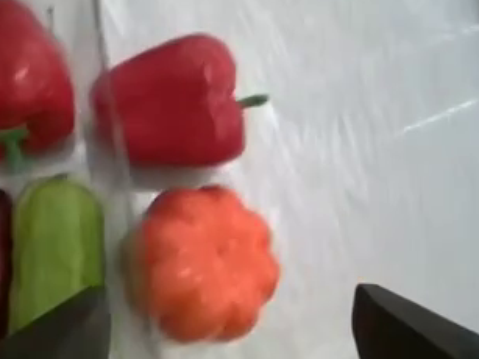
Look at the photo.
From the camera's view, to catch the red-orange tomato near (x=203, y=264) before it topples sideways into the green cucumber, put the support on its right or left side?
Answer: left
In the camera image, which way does the gripper travel when it goes straight from the green cucumber over to the red-orange tomato near (x=203, y=264): left or right?
Answer: right
